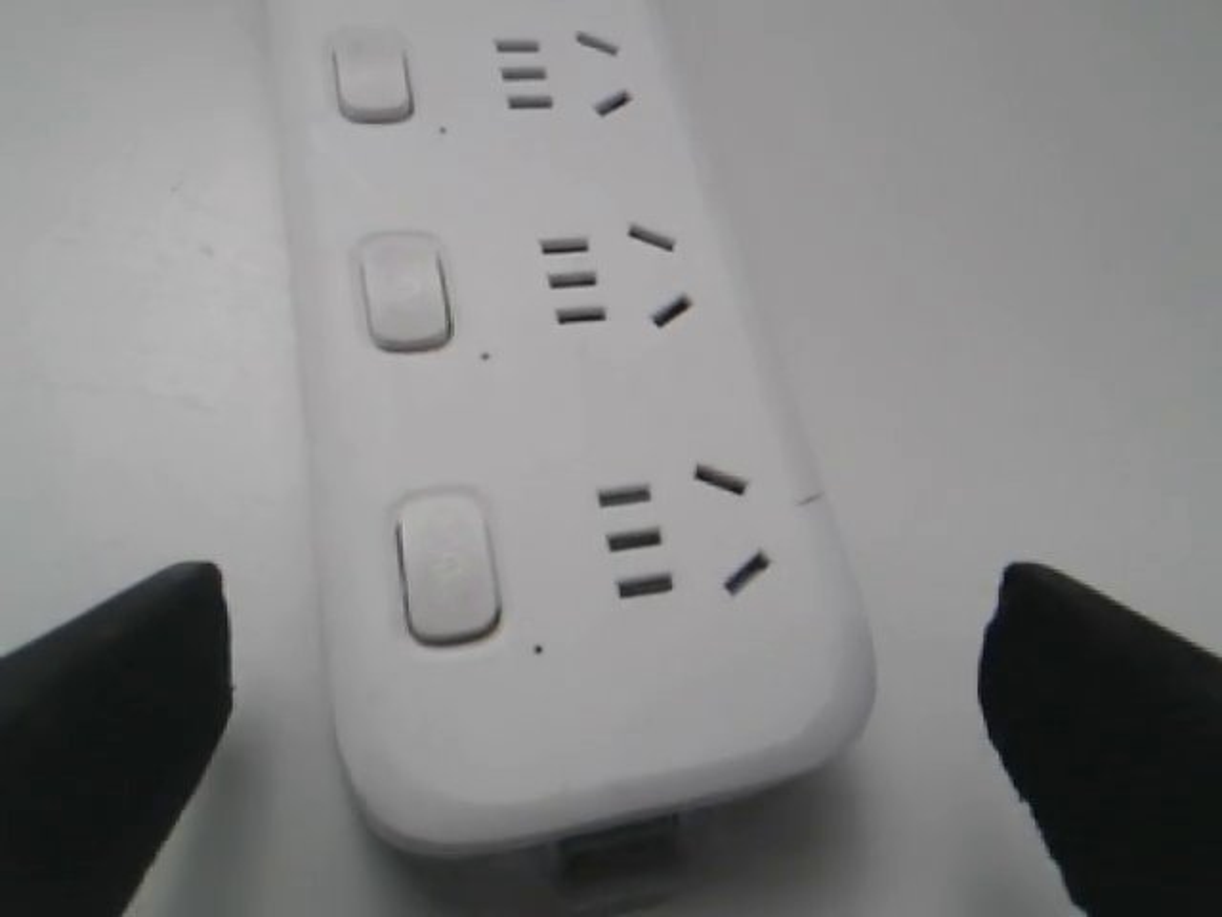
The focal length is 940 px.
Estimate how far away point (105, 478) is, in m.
0.150
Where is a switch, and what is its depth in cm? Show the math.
Pixel: (451, 597)
Edge pixels: (439, 496), (457, 642)
Apparent span = √((457 − 439)² + (642 − 496)²) = 147 px
Real span ≈ 1.9 cm
Distance = focal length × real span / apparent span = 940 × 1.9 / 147 = 12.1 cm
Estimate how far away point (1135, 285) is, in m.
0.201
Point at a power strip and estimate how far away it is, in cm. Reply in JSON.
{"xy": [596, 625], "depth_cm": 11.9}
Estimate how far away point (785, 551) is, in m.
0.128
